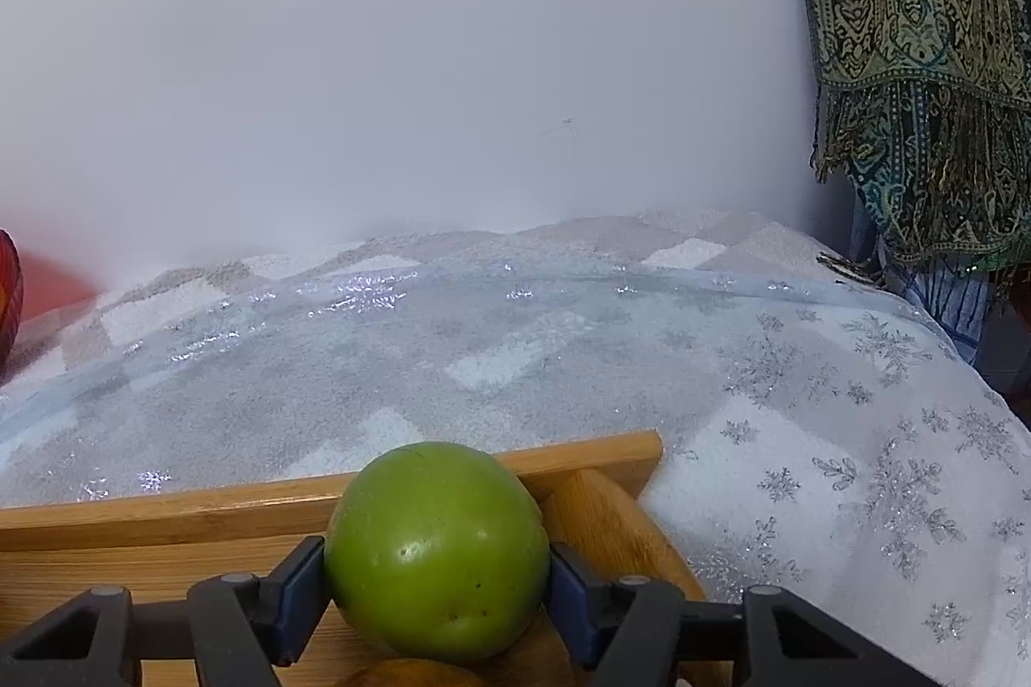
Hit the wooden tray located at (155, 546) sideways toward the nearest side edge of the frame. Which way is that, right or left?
Left.
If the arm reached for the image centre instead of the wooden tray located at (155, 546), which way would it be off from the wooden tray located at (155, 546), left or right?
Right.
